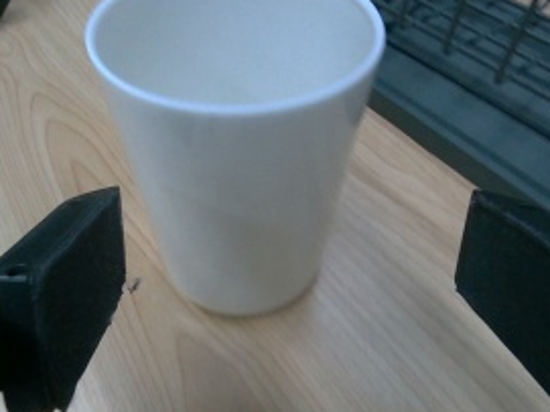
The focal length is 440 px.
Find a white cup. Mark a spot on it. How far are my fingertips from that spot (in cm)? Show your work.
Where the fingertips would meet: at (281, 220), depth ≈ 11.2 cm
White cup: at (236, 41), depth ≈ 15.0 cm
Ahead = object depth − fingertip depth = 15.0 − 11.2 = 3.8 cm
Right of the fingertips ≈ -1.2 cm
Down from the fingertips ≈ -5.9 cm
Total distance = √(ahead² + right² + down²) = √(3.8² + (-1.2)² + (-5.9)²) = 7.1 cm
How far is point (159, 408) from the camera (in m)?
0.145
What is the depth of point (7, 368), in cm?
6.5
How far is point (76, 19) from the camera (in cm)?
31.6
